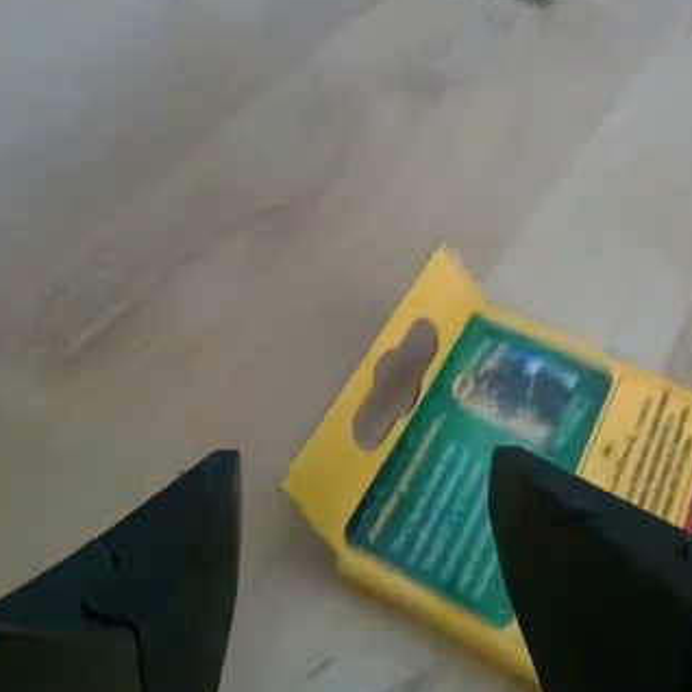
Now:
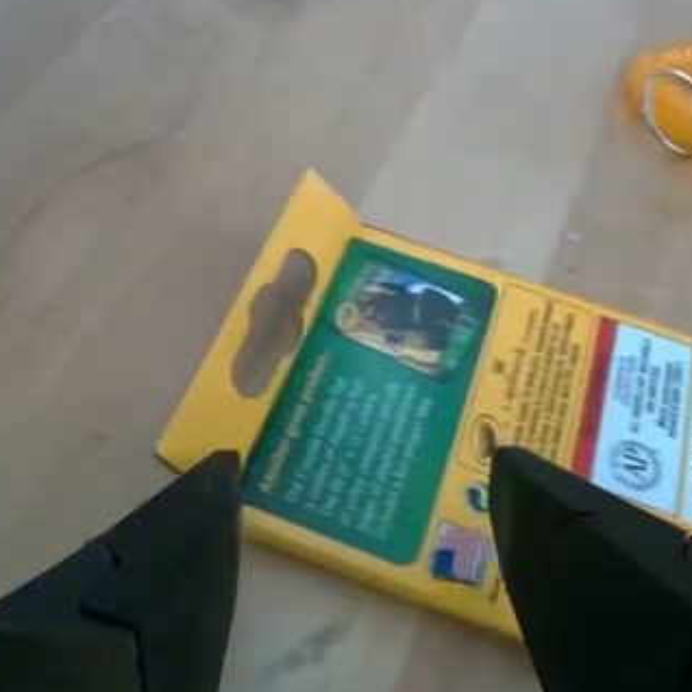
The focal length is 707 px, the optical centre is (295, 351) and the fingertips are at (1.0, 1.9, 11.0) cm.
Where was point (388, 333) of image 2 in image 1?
[501, 406]
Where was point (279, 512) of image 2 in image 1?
[383, 562]
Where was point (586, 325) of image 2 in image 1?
out of view
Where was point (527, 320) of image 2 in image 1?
[641, 409]
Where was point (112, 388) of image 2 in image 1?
[241, 427]
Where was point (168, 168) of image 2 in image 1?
[310, 230]
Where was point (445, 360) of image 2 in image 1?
[554, 437]
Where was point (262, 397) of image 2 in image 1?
[377, 451]
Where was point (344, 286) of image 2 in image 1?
[463, 358]
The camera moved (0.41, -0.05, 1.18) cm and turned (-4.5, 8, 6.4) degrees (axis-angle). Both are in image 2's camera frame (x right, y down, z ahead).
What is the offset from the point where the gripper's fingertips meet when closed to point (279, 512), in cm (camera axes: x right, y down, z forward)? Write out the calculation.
In image 1: (383, 562)
Lens distortion: small
Corrected for the turn = (383, 562) rotated by (4.5, -8, -6.4) degrees = (302, 496)
Shift in x = 302 - 279 = 23 px
Pixels from centre = 302 - 295 = 7 px
Depth = (focal length * move right - pixels from centre * move ahead) / shift = (707 * 0.41 - 7 * 1.18) / 23 = (289.87 - 8.26) / 23 = 281.61 / 23 = 12.2 cm
Right of the camera = (x - centre x) * depth / focal length = (279 - 295) * 12.2 / 707 = -0.3 cm
Down from the camera = (y - centre y) * depth / focal length = (512 - 351) * 12.2 / 707 = 2.8 cm
Offset = (right, down, depth) - fingertips = (-0.3, 2.8, 12.2) - (1.0, 1.9, 11.0) = (-1.3, 0.9, 1.2) cm
Between the fingers? maybe
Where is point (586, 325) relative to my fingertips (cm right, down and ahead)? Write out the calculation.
In image 1: out of view, so can't triangulate
Depth by eye: about 14.4 cm
Right of the camera = (x - centre x) * depth / focal length = (586 - 295) * 14.4 / 707 = 5.9 cm
Down from the camera = (y - centre y) * depth / focal length = (325 - 351) * 14.4 / 707 = -0.5 cm
Offset = (right, down, depth) - fingertips = (5.9, -0.5, 14.4) - (1.0, 1.9, 11.0) = (4.9, -2.4, 3.4) cm
Between the fingers? no
